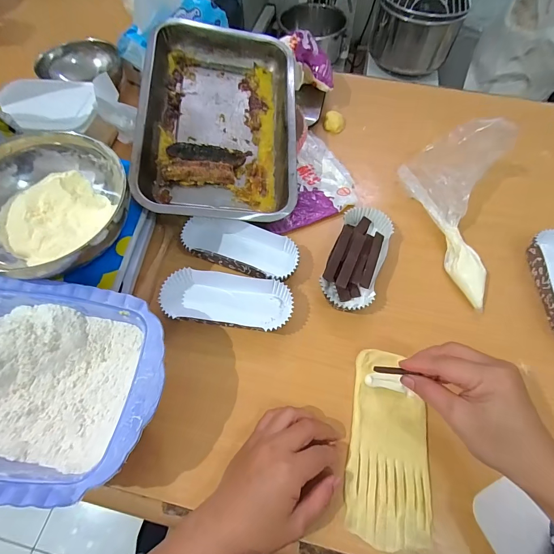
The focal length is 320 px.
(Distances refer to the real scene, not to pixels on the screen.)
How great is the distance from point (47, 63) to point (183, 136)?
0.929 feet

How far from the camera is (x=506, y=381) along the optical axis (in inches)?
9.20

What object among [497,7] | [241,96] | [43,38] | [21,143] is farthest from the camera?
[497,7]

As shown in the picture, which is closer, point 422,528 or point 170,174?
point 422,528

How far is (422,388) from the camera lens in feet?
0.912

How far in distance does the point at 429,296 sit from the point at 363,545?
265 millimetres

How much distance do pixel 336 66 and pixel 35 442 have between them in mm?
1959

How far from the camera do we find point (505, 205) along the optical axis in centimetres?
47.9

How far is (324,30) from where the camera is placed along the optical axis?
153.1cm

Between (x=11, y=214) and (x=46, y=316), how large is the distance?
12.7 cm

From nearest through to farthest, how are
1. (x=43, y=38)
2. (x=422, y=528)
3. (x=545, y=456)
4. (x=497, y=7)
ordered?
(x=545, y=456) → (x=422, y=528) → (x=43, y=38) → (x=497, y=7)

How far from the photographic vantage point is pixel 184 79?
0.472 metres

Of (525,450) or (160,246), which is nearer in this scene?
(525,450)

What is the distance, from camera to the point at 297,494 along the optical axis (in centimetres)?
25.6

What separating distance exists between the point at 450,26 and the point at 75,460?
5.904 ft

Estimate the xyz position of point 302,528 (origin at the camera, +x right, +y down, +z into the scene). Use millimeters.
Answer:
(20, 201, 257)

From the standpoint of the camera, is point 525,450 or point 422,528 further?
point 422,528

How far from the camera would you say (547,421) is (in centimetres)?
34.0

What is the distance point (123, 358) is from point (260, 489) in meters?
0.182

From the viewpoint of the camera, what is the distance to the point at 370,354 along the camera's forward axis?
359mm

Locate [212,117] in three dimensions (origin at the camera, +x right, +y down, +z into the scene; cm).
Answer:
(-9.4, -23.1, 46.4)

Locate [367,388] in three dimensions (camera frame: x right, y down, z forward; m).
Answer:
(0.097, 0.119, 0.340)

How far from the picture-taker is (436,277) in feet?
1.328
